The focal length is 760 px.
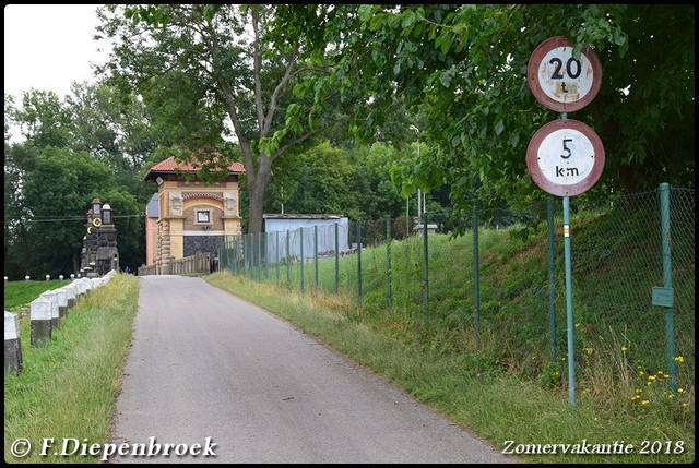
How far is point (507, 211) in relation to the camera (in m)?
10.9

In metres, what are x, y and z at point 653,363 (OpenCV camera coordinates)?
(3.15, 1.35, 7.87)

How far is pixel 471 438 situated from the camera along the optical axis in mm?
6742

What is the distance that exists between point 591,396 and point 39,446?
493 cm

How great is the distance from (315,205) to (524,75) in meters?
65.2

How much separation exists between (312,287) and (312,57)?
9275 millimetres

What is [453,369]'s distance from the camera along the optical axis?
360 inches

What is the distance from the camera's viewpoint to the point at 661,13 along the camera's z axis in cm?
838

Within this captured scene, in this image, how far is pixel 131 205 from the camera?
236 ft

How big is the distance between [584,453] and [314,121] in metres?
5.35

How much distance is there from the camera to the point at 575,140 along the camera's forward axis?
22.8 ft

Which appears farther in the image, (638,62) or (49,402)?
(638,62)

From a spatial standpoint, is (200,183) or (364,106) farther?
(200,183)

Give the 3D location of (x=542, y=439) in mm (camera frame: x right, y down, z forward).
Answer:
(1606, 1711, 6328)

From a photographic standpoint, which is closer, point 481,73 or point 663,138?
point 481,73

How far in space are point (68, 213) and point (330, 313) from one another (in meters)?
58.3

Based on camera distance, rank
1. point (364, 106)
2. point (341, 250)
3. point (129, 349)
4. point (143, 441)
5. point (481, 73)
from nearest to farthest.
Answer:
point (143, 441) → point (481, 73) → point (364, 106) → point (129, 349) → point (341, 250)

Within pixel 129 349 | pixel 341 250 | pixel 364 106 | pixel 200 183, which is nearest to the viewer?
pixel 364 106

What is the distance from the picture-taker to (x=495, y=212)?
429 inches

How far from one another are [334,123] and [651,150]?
2203cm

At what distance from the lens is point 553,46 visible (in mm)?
7211

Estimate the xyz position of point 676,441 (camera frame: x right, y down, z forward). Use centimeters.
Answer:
(259, 164, 601)

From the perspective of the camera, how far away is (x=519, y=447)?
627cm
